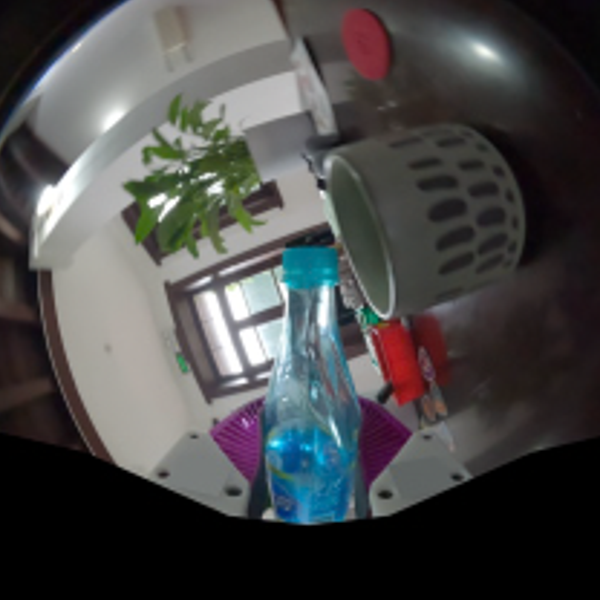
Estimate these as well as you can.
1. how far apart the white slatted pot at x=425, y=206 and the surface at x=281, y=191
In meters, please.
3.60 meters
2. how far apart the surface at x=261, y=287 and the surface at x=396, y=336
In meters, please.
3.51 meters
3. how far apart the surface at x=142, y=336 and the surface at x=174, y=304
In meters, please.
0.71 meters
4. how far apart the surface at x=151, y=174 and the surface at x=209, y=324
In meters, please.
3.54 meters
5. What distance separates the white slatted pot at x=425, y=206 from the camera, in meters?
0.09 meters
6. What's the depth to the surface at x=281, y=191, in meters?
3.35 meters
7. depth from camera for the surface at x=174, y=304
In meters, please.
3.45 meters
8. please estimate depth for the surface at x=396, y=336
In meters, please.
0.39 meters
